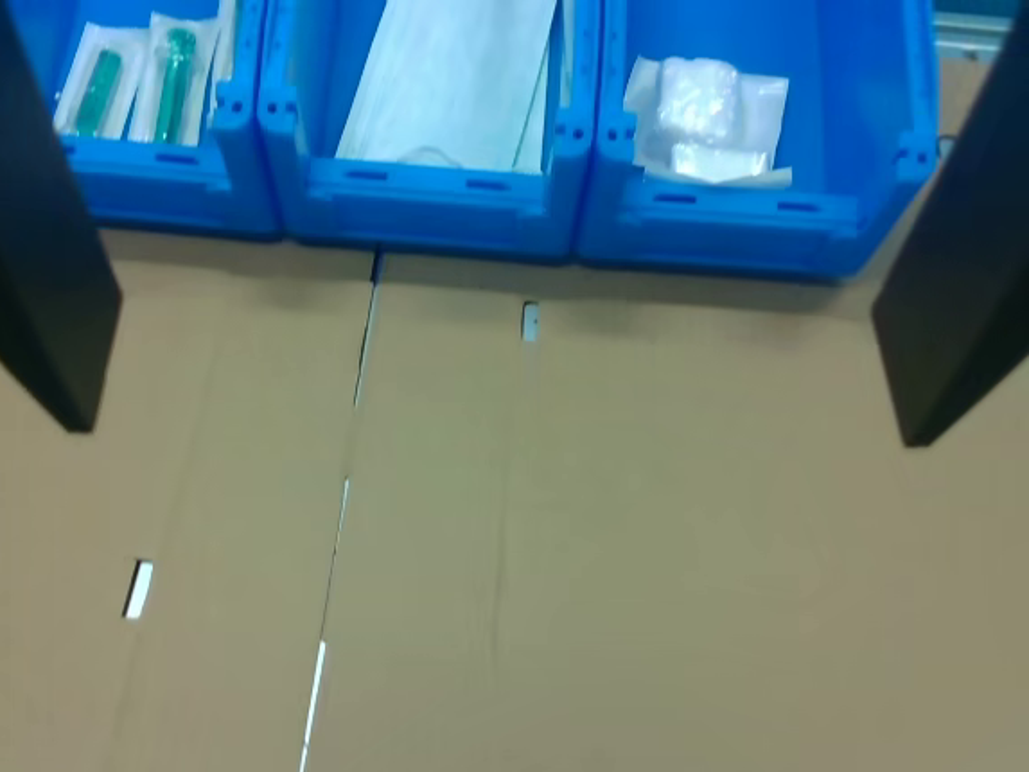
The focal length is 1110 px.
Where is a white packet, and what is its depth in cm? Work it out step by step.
Position in the image: (97, 97)
Edges: (70, 71), (136, 91)
Size in the image = √((136 − 70)² + (91 − 71)²) = 69 px
Actual size ≈ 3.9 cm
Depth = focal length × actual size ÷ size in the image = 1110 × 3.9 ÷ 69 = 62.7 cm
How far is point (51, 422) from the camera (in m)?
0.519
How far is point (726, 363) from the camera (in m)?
0.557
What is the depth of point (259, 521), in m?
0.495
